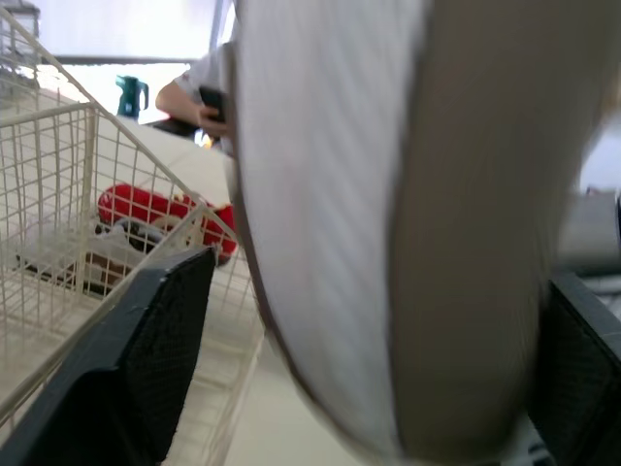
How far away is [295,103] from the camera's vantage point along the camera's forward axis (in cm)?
6.8

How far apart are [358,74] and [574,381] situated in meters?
0.064

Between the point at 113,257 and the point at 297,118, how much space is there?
296 millimetres

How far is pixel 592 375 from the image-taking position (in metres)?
0.061

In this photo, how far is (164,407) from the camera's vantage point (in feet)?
0.230

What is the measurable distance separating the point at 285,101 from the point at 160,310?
4.3 centimetres

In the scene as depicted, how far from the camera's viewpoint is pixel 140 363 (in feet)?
0.201

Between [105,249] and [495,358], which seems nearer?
[495,358]

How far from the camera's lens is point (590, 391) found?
2.43 inches

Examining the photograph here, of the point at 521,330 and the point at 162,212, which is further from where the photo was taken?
the point at 162,212

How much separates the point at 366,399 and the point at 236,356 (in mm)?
274

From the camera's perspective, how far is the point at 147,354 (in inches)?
2.50

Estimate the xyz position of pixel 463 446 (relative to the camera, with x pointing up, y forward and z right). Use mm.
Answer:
(-41, 73, 29)

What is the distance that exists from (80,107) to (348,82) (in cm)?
22.4

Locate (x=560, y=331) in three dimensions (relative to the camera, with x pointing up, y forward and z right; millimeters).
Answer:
(-18, 68, 45)

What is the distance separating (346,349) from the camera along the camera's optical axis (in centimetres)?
6.8

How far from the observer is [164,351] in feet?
0.228

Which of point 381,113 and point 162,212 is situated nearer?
point 381,113

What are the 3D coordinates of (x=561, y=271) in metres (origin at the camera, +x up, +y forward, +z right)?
(-0.008, 0.073, 0.048)

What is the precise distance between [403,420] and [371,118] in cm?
5.4

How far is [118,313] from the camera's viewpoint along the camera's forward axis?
0.065m
